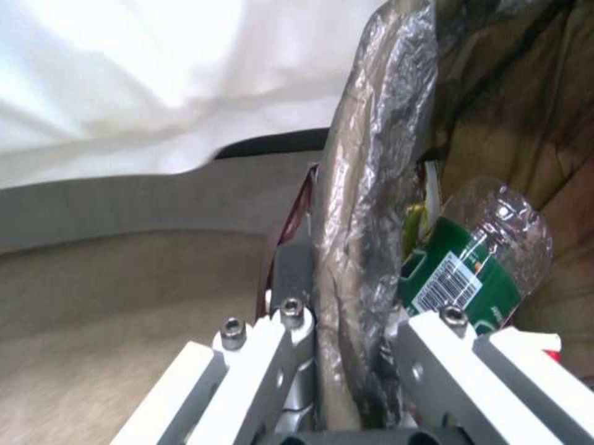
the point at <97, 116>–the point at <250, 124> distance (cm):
12.4
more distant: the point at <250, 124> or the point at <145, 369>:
point at <145, 369>
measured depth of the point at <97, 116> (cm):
24.0
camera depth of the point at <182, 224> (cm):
57.0
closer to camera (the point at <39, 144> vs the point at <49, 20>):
point at <49, 20>
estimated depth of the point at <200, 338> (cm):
46.1
